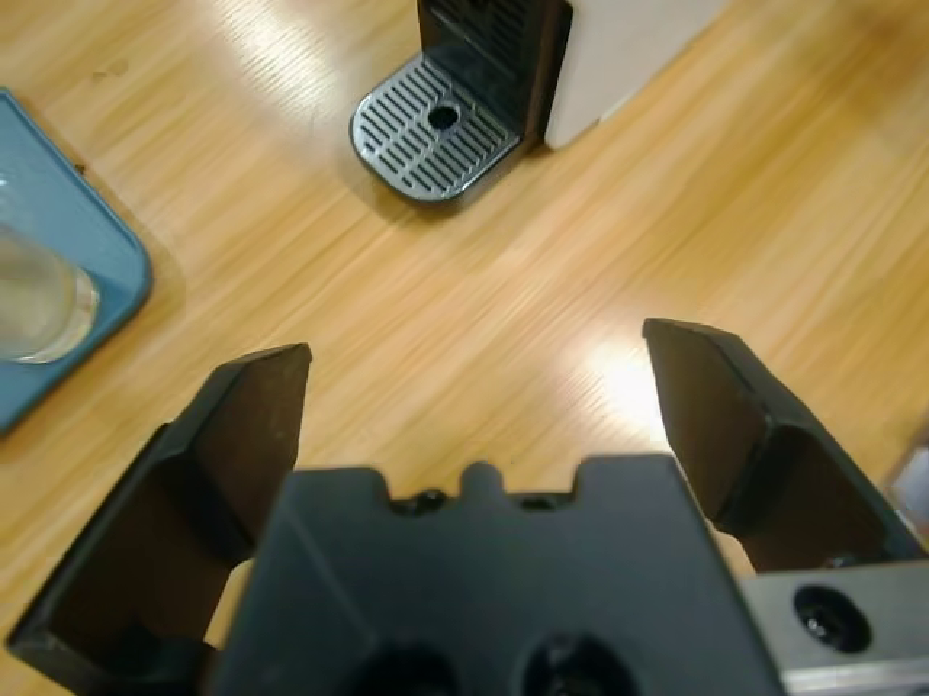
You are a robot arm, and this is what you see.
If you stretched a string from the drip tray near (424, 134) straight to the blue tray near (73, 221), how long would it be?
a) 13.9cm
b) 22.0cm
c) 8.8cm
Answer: b
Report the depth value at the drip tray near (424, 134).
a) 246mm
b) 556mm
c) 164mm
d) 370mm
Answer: a
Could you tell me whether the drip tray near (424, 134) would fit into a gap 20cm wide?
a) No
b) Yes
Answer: b
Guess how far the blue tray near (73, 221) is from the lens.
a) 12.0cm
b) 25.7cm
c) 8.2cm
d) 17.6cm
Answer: b
